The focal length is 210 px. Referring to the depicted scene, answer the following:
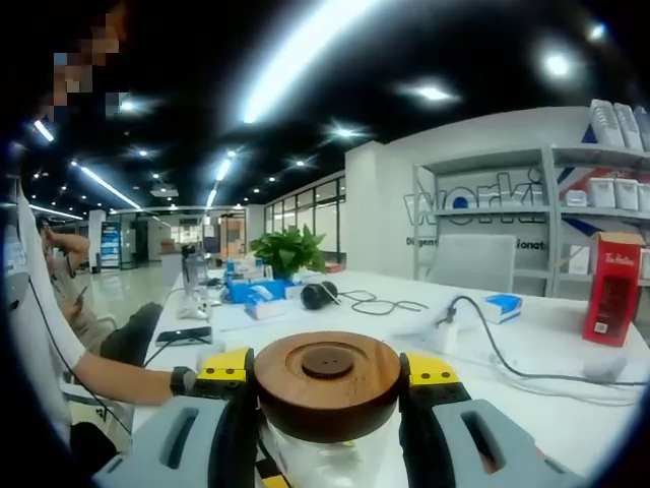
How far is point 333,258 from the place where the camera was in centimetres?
494.9

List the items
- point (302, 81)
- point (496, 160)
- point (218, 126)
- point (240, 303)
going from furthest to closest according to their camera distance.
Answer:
point (218, 126) → point (302, 81) → point (496, 160) → point (240, 303)

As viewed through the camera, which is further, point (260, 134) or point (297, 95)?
point (260, 134)

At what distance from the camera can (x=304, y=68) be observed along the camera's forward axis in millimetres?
1600

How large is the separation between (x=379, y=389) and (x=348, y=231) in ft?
12.107

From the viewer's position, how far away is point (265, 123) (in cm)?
263.2

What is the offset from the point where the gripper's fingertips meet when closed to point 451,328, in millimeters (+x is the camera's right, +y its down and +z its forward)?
(229, 106, 249)

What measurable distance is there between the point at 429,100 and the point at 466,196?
4.360ft

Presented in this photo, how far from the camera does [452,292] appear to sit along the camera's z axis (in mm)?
825

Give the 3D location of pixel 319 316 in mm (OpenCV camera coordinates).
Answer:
(-49, 207, 652)

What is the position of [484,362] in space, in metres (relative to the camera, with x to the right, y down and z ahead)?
(0.297, 0.221, 0.305)

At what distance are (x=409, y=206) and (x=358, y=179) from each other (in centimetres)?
102.8

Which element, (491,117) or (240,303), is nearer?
(240,303)

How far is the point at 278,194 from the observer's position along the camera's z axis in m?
5.918

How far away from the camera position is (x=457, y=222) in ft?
7.712

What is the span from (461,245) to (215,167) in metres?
4.591

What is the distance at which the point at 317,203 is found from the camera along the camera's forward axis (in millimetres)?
5415

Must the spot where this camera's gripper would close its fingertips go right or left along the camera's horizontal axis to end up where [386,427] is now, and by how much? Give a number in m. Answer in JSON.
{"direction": "right", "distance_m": 0.057}

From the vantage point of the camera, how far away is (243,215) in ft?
17.902

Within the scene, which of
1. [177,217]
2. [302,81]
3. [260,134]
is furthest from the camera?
[177,217]

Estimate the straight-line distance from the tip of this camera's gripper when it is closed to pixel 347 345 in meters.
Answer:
0.018

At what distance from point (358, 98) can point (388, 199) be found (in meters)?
1.642

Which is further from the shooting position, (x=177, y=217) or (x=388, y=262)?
(x=177, y=217)

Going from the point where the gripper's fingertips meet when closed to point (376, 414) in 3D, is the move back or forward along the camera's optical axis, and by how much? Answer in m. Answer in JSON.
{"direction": "back", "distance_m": 0.058}

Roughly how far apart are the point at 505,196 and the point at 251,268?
260.6 centimetres

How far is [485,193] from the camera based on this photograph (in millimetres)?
2038

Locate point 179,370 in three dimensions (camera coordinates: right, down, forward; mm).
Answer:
(-231, 178, 219)
